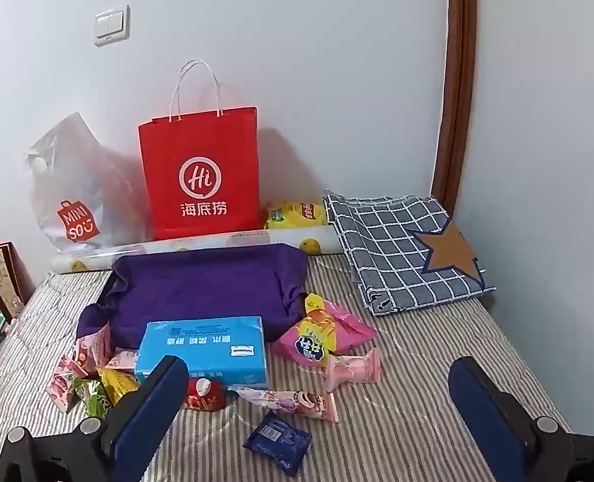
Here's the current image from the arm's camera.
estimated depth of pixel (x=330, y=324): 0.372 m
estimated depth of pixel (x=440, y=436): 0.276 m
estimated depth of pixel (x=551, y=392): 0.373 m
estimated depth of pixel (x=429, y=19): 0.559 m
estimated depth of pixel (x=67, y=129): 0.433 m
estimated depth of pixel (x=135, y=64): 0.539 m
